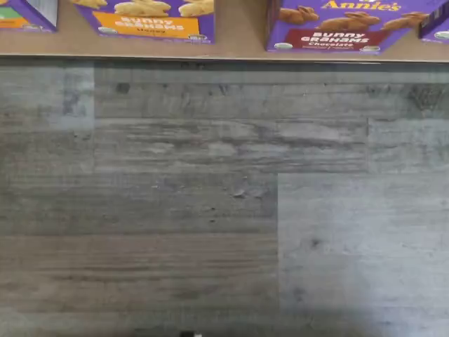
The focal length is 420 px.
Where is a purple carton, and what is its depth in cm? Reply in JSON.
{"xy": [169, 20], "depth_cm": 43.2}
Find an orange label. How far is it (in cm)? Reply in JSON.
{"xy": [156, 27], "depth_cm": 45.6}
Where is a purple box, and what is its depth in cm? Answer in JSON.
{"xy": [27, 15], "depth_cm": 44.4}
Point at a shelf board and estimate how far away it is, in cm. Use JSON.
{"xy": [240, 17], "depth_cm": 51.1}
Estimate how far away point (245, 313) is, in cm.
57.4
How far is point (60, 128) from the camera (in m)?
0.569
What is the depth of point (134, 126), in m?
0.572
